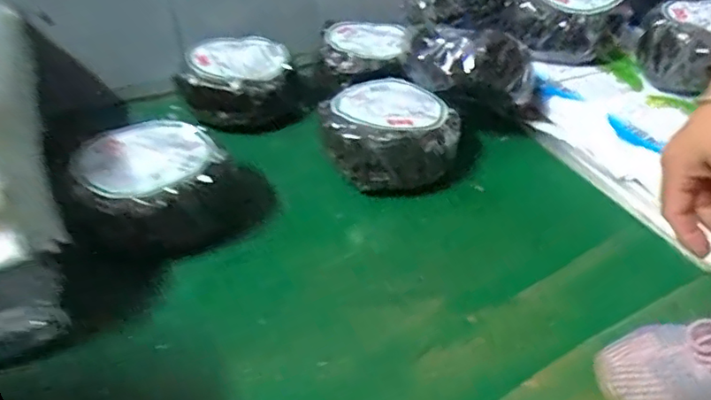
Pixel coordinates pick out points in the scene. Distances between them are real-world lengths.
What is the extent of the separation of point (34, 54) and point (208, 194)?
38.0 centimetres

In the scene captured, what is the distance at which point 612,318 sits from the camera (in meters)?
0.612

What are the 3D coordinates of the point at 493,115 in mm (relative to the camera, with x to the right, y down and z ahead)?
(198, -122, 837)

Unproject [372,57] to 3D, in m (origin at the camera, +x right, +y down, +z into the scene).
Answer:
(0.027, -0.220, 0.897)

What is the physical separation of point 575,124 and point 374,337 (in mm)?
462

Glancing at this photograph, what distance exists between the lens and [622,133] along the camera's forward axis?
29.72 inches

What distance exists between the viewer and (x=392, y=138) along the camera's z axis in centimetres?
71.1

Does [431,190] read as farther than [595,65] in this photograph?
No

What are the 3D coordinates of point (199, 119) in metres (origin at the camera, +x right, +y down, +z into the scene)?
(-0.228, -0.118, 0.850)

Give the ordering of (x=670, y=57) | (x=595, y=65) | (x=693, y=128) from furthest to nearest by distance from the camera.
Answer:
1. (x=595, y=65)
2. (x=670, y=57)
3. (x=693, y=128)

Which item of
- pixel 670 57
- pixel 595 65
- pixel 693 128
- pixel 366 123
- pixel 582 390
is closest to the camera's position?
pixel 693 128

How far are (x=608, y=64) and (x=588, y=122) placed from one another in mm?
125

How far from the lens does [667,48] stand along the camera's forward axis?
0.793 meters

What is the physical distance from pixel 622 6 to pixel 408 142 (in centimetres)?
43.5

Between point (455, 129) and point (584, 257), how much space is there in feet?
0.762

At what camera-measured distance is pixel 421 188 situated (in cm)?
75.5

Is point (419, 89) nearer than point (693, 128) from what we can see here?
No

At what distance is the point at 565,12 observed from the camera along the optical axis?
34.05 inches

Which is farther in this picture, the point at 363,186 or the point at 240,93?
the point at 240,93

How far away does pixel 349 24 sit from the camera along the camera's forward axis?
0.993 metres

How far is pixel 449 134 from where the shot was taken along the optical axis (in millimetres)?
763

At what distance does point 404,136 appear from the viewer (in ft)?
2.349

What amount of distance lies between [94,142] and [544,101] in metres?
0.612
